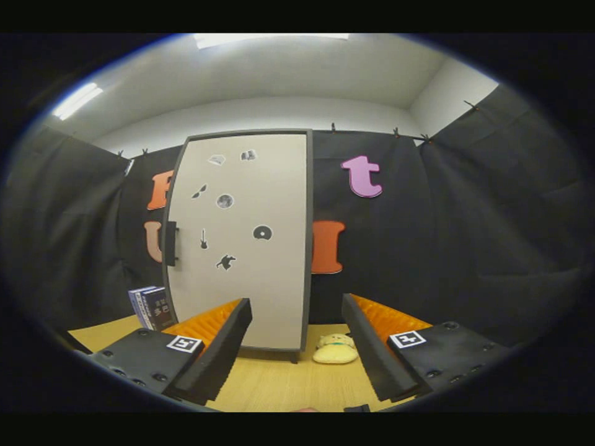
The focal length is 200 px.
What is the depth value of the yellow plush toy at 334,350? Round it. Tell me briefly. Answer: 57 centimetres.
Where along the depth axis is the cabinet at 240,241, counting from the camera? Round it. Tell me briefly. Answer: Somewhere near 51 centimetres.
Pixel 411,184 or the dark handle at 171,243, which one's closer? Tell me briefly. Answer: I'd say the dark handle at 171,243.
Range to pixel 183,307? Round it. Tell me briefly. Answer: Somewhere near 48 centimetres.
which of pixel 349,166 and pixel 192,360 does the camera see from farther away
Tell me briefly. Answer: The more distant is pixel 349,166.
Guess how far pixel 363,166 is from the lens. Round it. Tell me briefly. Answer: Estimated at 109 centimetres.
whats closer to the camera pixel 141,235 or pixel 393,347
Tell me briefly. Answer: The closer one is pixel 393,347.
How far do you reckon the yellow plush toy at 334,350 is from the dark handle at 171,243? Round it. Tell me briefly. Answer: ~66 centimetres
